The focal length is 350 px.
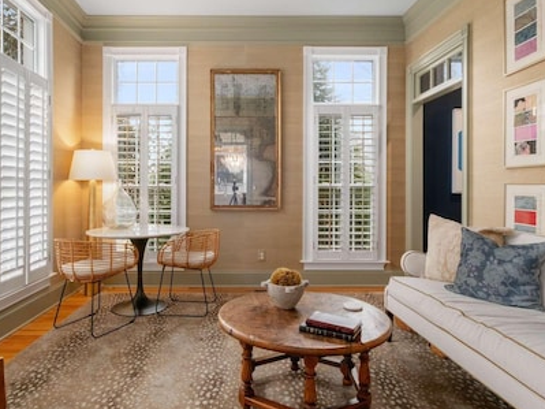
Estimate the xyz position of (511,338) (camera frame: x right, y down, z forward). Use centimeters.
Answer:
(110, 62, 178)

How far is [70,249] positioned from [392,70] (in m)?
3.93

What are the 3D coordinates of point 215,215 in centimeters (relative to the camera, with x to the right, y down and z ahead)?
(-70, 12, 417)

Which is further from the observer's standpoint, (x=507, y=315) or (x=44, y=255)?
(x=44, y=255)

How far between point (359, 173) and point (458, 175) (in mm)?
1236

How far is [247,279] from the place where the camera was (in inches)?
165

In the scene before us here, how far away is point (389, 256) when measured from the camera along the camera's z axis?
14.3ft

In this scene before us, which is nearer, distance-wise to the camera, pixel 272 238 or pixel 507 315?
pixel 507 315

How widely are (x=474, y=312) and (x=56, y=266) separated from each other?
3301mm

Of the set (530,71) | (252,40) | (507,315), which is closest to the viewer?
(507,315)

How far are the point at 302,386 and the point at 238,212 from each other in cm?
234

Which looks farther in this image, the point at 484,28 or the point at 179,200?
the point at 179,200

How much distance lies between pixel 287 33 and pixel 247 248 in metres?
2.56

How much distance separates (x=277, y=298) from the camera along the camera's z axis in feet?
6.69

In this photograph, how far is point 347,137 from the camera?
14.0 ft

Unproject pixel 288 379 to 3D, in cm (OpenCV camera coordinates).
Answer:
(9, 105, 220)

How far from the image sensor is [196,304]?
3.57 metres

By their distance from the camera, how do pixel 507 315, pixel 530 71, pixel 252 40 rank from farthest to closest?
pixel 252 40
pixel 530 71
pixel 507 315

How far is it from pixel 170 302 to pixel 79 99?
2552mm

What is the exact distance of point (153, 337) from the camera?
278 cm

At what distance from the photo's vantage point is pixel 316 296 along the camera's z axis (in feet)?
7.75

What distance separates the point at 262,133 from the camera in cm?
415

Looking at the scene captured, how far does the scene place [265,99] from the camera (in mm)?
4132
